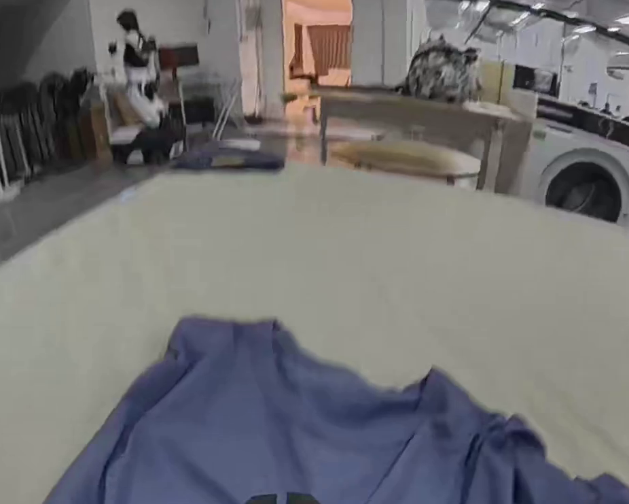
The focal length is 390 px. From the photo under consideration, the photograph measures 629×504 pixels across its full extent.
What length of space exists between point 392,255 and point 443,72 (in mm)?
1296

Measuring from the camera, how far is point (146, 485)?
0.222 metres

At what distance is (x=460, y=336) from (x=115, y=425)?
36.6cm

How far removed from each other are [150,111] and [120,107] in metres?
1.489

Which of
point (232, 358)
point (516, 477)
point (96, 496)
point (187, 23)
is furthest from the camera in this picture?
point (187, 23)

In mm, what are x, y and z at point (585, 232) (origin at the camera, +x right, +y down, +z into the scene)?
(652, -76, 799)

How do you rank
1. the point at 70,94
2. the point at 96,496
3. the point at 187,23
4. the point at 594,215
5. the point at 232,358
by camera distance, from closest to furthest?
the point at 96,496, the point at 232,358, the point at 594,215, the point at 70,94, the point at 187,23

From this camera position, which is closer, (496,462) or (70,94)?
(496,462)

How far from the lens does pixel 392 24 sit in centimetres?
548.7

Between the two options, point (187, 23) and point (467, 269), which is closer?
point (467, 269)

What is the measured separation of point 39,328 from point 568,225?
105.2cm

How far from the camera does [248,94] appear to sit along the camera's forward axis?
5955 millimetres

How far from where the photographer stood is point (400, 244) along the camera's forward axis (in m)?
0.619

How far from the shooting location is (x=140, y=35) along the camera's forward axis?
308.6 cm

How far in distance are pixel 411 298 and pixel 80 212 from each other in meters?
2.803

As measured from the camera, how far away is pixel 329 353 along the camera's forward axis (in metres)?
0.378

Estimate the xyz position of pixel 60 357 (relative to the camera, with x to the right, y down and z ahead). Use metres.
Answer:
(-0.265, 0.101, 0.335)

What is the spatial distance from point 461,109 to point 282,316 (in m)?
1.347

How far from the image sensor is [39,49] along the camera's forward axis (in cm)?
384.7

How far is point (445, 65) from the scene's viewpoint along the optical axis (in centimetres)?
151.0

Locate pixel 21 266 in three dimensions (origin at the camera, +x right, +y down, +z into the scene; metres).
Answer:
(-0.456, 0.004, 0.492)

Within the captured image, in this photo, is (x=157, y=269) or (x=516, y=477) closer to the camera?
(x=516, y=477)

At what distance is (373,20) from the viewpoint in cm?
549.3
